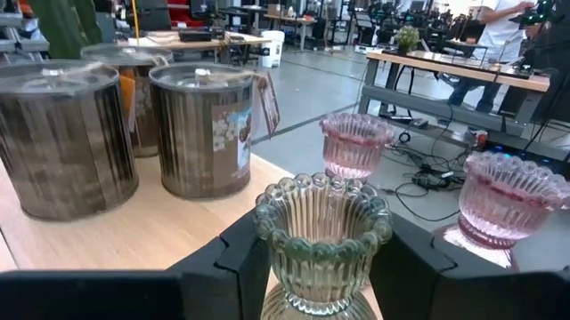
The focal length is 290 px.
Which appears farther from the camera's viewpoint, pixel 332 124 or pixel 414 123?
pixel 414 123

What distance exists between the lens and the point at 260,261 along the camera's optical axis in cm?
7.8

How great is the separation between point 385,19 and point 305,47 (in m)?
1.87

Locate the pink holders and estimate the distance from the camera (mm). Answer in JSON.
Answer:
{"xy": [354, 145], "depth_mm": 152}

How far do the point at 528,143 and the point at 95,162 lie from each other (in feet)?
7.86

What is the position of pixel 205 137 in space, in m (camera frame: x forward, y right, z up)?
(0.204, -0.057, 0.018)

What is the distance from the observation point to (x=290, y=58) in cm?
586.7

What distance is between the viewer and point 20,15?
5.440 feet

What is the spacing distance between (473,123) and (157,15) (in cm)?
312.9

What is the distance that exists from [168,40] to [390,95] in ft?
6.27

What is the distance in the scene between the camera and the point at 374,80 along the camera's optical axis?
2639mm

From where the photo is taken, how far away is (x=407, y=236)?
7.3 cm

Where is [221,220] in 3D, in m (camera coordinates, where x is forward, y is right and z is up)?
(0.210, -0.047, -0.042)

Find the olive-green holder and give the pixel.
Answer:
[322, 233]

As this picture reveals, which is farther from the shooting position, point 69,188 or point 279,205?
point 69,188

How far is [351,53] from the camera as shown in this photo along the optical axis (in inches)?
251.99

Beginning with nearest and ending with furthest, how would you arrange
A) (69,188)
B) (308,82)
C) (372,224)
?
(372,224)
(69,188)
(308,82)

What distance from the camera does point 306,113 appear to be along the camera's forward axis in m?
3.43

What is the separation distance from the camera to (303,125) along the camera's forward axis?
3093 millimetres
